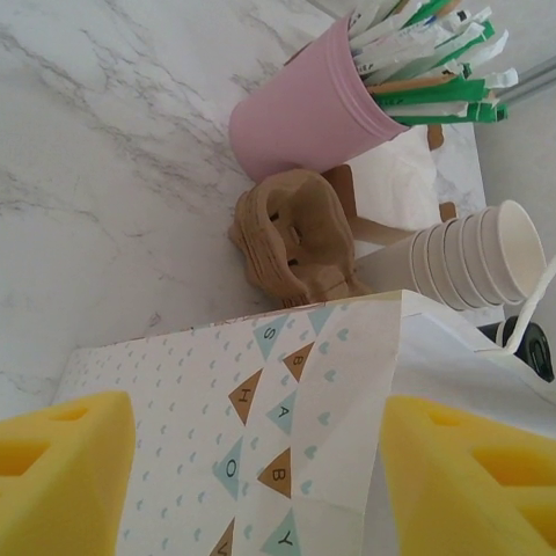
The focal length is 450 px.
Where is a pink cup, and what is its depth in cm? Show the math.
Position in the image: (314, 118)
Edge pixels: (281, 69), (334, 165)
Apparent size = sqrt((334 - 281)**2 + (165 - 69)**2) = 110 px
Actual size ~ 9.8 cm
Depth = focal length * actual size / apparent size = 450 * 9.8 / 110 = 40.1 cm
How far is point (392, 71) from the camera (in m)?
0.325
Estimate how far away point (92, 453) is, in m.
0.073
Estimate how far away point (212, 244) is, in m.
0.417
